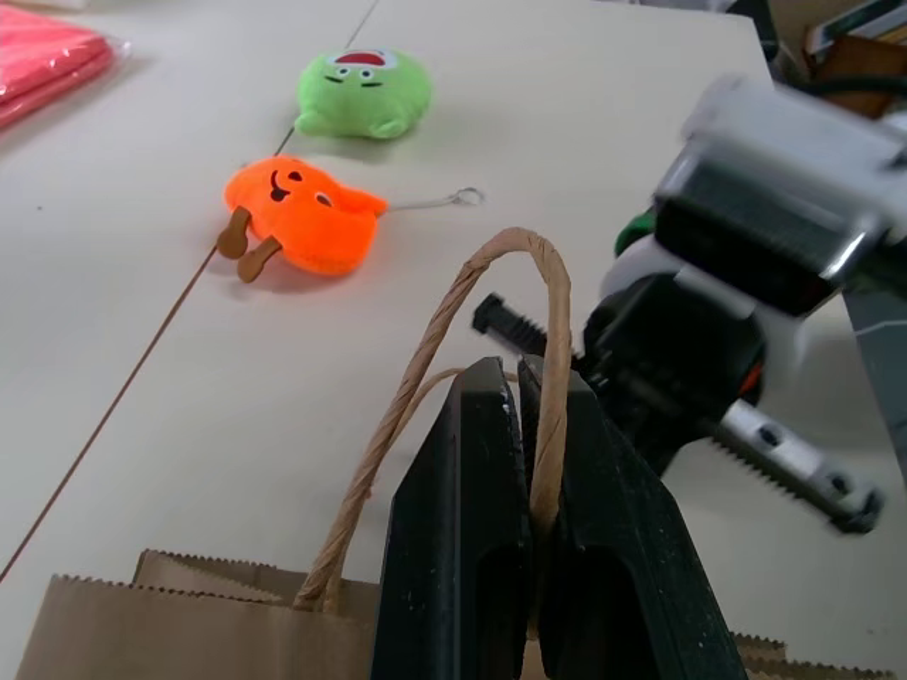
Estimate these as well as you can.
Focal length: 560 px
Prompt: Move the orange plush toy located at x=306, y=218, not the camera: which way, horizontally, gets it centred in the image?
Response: right

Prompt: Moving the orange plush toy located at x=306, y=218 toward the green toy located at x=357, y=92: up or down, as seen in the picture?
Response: up

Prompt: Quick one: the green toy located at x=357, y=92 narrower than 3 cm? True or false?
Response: false

